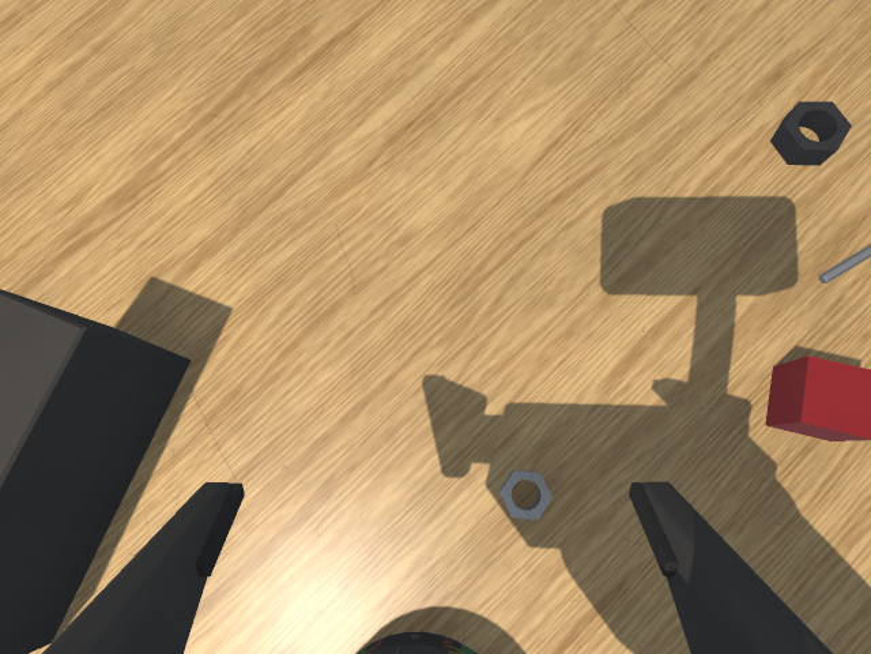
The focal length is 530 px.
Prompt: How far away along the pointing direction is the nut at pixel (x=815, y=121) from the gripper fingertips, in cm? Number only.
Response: 18.1

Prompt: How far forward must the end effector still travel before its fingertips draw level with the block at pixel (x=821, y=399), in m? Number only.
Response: 0.077

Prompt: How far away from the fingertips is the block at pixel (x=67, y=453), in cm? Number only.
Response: 16.4

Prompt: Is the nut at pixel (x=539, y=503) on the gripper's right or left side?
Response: right

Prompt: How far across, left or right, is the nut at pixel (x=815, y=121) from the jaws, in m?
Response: 0.184 right

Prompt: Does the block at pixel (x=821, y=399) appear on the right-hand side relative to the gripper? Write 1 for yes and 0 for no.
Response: 1

